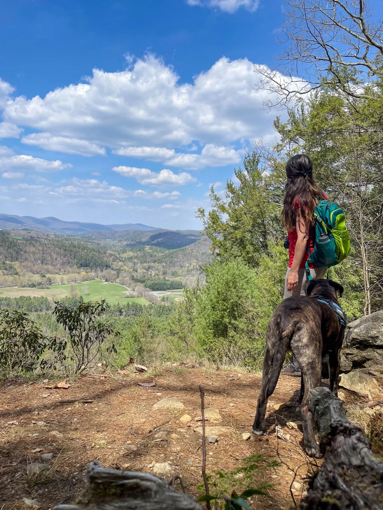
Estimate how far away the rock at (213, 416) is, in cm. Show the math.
Opposite edges: (204, 416), (221, 416)
Physical span ~ 17.2 cm
Span in pixels = 221 - 204 = 17 px
Focal length ~ 300 px
Distance from the camera = focal length * physical span / span in pixels = 300 * 17.2 / 17 = 303.5 cm
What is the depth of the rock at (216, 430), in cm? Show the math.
Opposite edges: (194, 430), (233, 429)
Physical span ~ 35.1 cm
Span in pixels = sqrt((233 - 194)**2 + (430 - 429)**2) = 39 px
Distance from the camera = focal length * physical span / span in pixels = 300 * 35.1 / 39 = 270.0 cm
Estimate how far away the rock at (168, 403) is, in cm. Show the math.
Opposite edges: (152, 406), (184, 405)
Physical span ~ 35.3 cm
Span in pixels = sqrt((184 - 152)**2 + (406 - 405)**2) = 32 px
Distance from the camera = focal length * physical span / span in pixels = 300 * 35.3 / 32 = 330.9 cm
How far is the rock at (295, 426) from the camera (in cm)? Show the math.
Opposite edges: (286, 425), (302, 425)
Physical span ~ 14.7 cm
Span in pixels = 302 - 286 = 16 px
Distance from the camera = focal length * physical span / span in pixels = 300 * 14.7 / 16 = 275.6 cm
